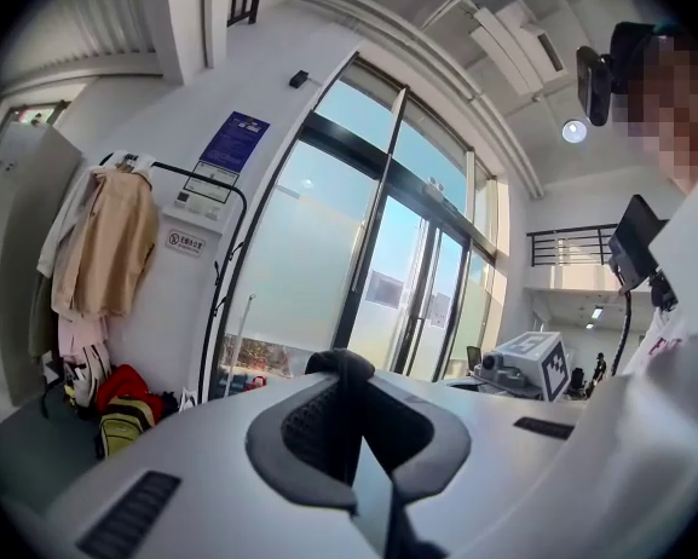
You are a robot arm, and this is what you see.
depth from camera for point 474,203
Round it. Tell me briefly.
That's 254 cm.

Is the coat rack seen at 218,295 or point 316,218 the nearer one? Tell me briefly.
The coat rack seen at 218,295, I think.

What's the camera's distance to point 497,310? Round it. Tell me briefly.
It's roughly 258 cm from the lens.

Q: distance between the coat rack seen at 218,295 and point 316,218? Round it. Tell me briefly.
Roughly 108 cm in a straight line.

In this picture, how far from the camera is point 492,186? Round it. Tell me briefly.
Approximately 308 cm.

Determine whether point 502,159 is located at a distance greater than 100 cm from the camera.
yes

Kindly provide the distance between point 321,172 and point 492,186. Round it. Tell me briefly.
The distance is about 378 cm.

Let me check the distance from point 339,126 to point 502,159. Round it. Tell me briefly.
They're about 353 cm apart.

